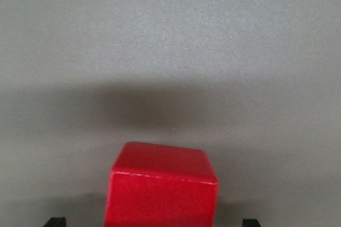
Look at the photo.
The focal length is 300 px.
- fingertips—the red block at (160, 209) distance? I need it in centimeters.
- 3.3 cm
